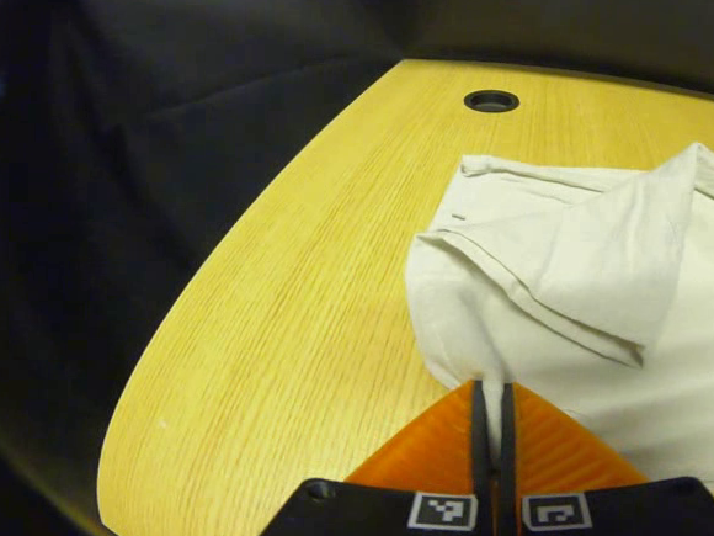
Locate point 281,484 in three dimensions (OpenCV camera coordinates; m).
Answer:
(-0.043, 0.106, 0.149)

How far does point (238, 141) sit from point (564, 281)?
51.6 cm

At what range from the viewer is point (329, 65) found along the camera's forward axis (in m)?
0.450

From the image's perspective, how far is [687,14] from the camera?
0.225 meters

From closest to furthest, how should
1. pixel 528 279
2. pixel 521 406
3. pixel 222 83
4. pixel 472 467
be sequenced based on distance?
1. pixel 472 467
2. pixel 521 406
3. pixel 528 279
4. pixel 222 83

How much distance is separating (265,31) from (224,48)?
62 mm

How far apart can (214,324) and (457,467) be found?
165 mm

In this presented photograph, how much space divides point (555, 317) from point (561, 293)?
0.015 metres

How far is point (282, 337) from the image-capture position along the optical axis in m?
0.202

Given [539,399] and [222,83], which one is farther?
[222,83]

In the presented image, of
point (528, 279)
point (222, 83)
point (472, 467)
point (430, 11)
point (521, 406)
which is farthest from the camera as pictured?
point (222, 83)

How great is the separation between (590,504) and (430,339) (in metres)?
0.109

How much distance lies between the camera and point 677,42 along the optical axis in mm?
263

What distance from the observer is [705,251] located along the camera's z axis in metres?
0.155

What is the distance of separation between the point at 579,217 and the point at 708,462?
0.166 meters

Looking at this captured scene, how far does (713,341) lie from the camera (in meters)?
0.122

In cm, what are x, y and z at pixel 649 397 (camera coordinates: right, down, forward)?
(11.1, 6.6, 12.1)

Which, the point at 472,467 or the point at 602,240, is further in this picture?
the point at 602,240

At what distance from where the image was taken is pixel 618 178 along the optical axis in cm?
21.6

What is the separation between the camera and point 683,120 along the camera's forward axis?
273mm

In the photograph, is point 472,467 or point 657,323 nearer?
point 472,467

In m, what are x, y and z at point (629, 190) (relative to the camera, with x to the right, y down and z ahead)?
(0.164, -0.052, 0.193)

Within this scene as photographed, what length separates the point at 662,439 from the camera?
10.7cm
